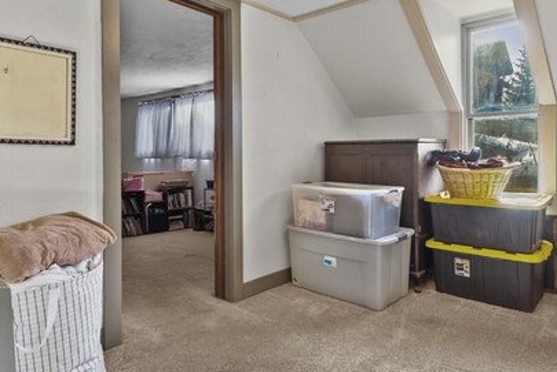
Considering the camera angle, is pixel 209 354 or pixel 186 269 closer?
pixel 209 354

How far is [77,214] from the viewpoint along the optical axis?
2.19 meters

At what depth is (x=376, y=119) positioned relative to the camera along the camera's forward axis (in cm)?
401

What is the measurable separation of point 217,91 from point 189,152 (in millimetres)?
3968

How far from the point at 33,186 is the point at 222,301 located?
5.07ft

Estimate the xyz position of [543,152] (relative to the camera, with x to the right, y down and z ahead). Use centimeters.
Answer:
(201, -26, 294)

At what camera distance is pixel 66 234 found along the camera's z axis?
1914 millimetres

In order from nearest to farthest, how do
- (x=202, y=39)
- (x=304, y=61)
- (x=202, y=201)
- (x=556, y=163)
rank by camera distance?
(x=556, y=163)
(x=304, y=61)
(x=202, y=39)
(x=202, y=201)

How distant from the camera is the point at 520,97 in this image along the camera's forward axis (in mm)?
3201

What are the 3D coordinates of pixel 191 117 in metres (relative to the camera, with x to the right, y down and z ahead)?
(-1.42, -1.15, 6.80)

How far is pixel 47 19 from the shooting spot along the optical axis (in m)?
2.11

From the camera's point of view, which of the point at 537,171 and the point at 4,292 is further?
the point at 537,171

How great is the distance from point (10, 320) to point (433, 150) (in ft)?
10.0

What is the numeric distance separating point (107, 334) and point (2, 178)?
997mm

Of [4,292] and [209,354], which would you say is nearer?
[4,292]

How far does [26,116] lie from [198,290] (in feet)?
6.15

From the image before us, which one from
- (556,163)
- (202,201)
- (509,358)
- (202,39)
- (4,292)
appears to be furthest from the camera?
(202,201)

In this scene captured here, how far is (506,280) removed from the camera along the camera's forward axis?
108 inches

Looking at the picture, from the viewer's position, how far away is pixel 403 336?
2433 millimetres

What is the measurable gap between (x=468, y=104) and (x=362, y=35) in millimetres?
1151

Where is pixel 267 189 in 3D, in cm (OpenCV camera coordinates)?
(-8, 2, 332)

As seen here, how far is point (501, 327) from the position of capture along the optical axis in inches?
97.8

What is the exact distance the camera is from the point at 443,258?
306 centimetres
